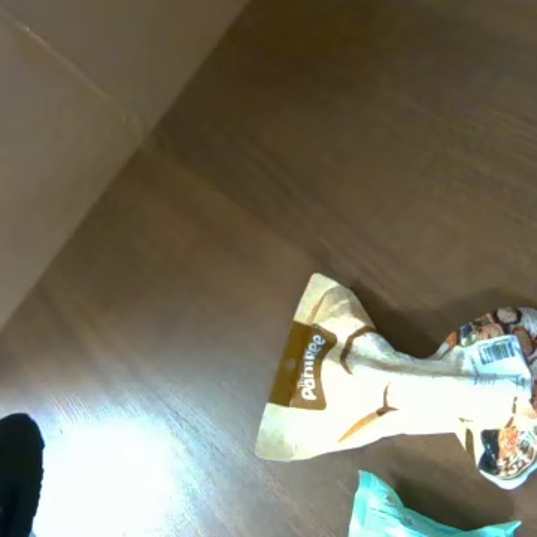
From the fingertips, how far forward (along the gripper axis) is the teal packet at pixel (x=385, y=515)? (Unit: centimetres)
The approach depth from the fingertips to the teal packet at pixel (x=385, y=515) is about 15.5 centimetres.
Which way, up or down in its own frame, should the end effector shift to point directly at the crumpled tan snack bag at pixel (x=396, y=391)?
In the gripper frame, pointing straight at the crumpled tan snack bag at pixel (x=396, y=391) requires the gripper to move down.
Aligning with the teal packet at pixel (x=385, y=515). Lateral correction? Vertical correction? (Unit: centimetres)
The horizontal and vertical correction to target the teal packet at pixel (x=385, y=515) is 5.0 centimetres to the right and 22.8 centimetres down.
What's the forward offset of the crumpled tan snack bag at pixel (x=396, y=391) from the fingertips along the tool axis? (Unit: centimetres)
The remaining forward travel before the fingers are even with the crumpled tan snack bag at pixel (x=396, y=391) is 20.9 centimetres.
